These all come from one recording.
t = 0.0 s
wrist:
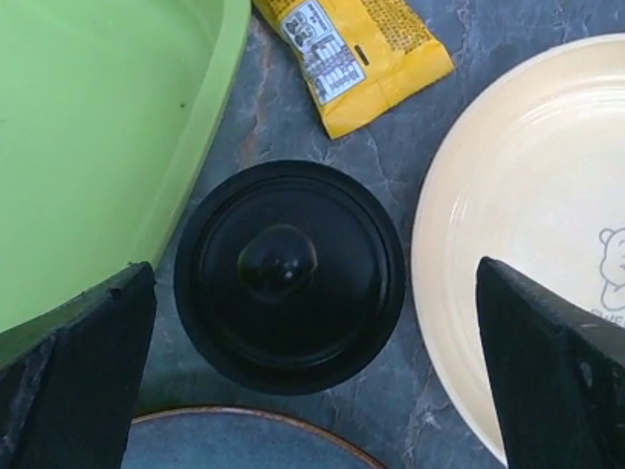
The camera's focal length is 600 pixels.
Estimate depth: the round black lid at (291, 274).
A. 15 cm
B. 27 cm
A
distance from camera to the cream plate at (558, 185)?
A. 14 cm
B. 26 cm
B
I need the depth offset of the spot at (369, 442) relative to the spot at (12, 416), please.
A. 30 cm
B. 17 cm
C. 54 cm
B
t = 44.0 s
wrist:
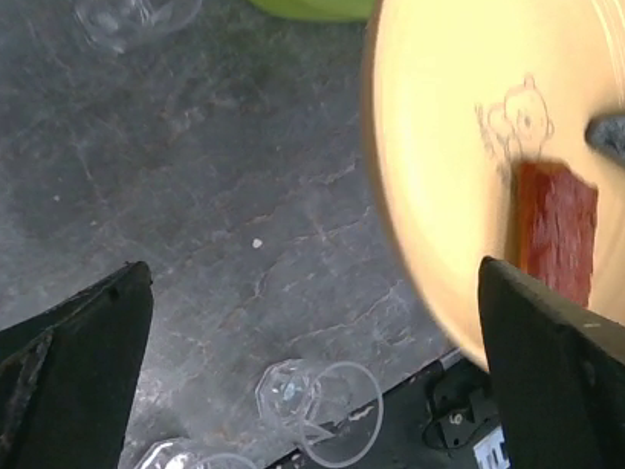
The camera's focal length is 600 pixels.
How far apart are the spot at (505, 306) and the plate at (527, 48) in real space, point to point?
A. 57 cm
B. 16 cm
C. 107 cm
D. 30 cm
B
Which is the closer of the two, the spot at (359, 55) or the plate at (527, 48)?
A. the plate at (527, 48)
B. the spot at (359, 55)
A
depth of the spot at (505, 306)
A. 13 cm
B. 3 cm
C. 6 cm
A
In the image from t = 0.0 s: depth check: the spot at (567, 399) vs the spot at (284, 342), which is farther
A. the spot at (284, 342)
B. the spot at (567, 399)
A
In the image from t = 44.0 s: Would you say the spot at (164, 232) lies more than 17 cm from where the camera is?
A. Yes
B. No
A
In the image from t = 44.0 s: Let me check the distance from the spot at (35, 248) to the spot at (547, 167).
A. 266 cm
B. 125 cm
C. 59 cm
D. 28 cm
D
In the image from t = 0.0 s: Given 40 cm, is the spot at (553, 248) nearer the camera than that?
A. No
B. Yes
B
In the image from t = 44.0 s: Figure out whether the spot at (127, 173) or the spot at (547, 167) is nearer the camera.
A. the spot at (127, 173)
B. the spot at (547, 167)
B
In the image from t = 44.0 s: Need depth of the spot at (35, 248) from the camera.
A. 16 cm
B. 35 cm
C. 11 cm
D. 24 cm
B
